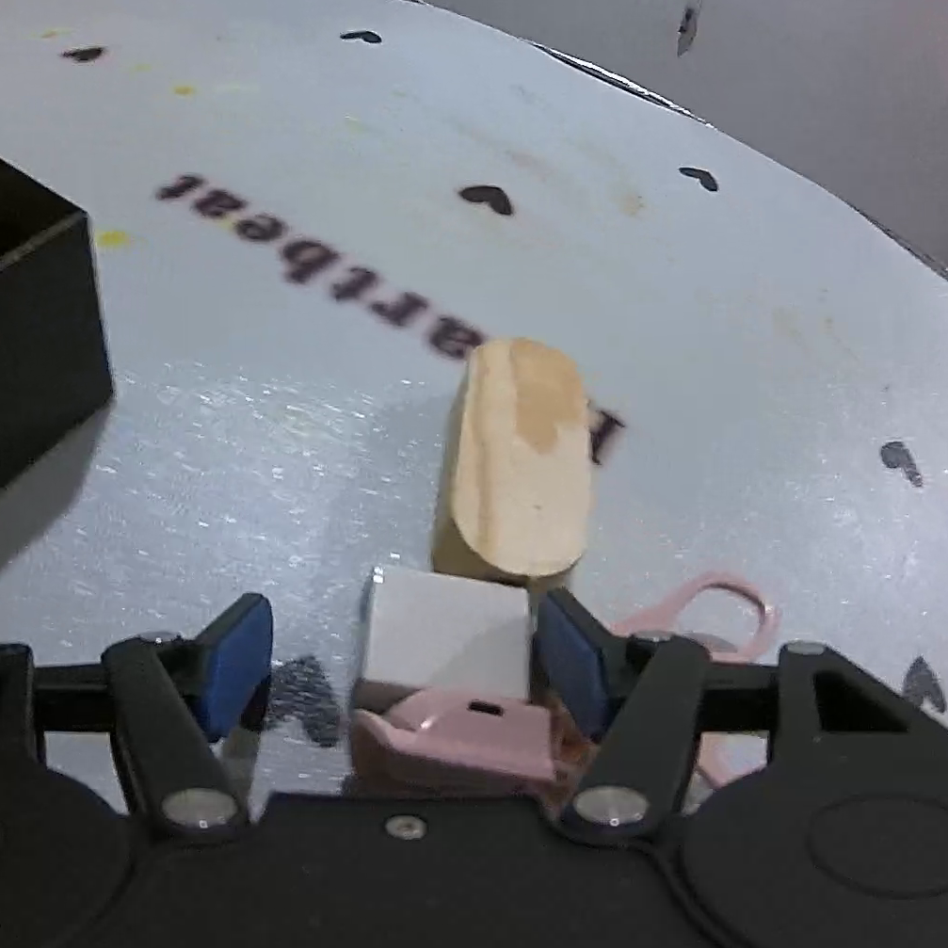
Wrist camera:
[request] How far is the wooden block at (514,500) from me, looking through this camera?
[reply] It's about 7.1 in away.
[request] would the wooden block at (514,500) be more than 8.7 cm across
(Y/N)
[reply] N
